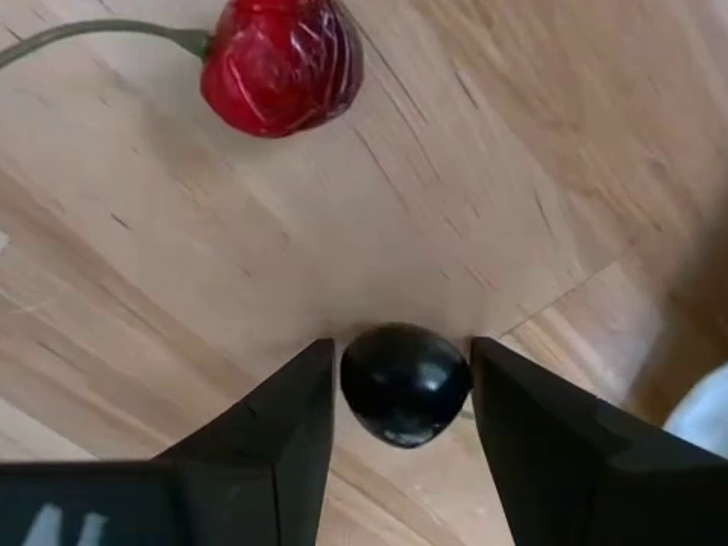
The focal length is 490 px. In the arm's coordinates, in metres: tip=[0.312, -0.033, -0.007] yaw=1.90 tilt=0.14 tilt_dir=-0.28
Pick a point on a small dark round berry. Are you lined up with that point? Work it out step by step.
Small dark round berry: pixel (402, 382)
Spot straight below the gripper: (411, 357)
Offset right in the picture ≈ -0.002 m
Offset up in the picture ≈ 0.005 m, after correcting for the viewing angle (in raw pixels, the point is below the landing spot)
Picture right, in the arm's axes = (cos(yaw), sin(yaw)) = (cos(1.90), sin(1.90)) = (-0.323, 0.946)
Picture up, in the arm's axes = (-sin(yaw), cos(yaw)) = (-0.946, -0.323)
Move = offset right * picture right + offset up * picture up = -0.002 * (-0.323, 0.946) + 0.005 * (-0.946, -0.323) = (-0.004, -0.004) m
Target = tip + move = (0.312, -0.033) + (-0.004, -0.004) = (0.308, -0.037) m
Length of the move = sqrt((-0.004)^2 + (-0.004)^2) = 0.006 m
Lined up (within 0.02 m)? 0.006 < 0.02, so yes
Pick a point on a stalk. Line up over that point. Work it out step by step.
Stalk: pixel (188, 40)
Spot straight below the gripper: (411, 357)
Offset right in the picture ≈ -0.041 m
Offset up in the picture ≈ 0.064 m
Picture right, in the arm's axes = (cos(yaw), sin(yaw)) = (cos(1.90), sin(1.90)) = (-0.323, 0.946)
Picture up, in the arm's axes = (-sin(yaw), cos(yaw)) = (-0.946, -0.323)
Move = offset right * picture right + offset up * picture up = -0.041 * (-0.323, 0.946) + 0.064 * (-0.946, -0.323) = (-0.047, -0.059) m
Target = tip + move = (0.312, -0.033) + (-0.047, -0.059) = (0.265, -0.092) m
Length of the move = sqrt((-0.047)^2 + (-0.059)^2) = 0.075 m
Lined up to begin with (within 0.02 m)? 0.075 >= 0.02, so no
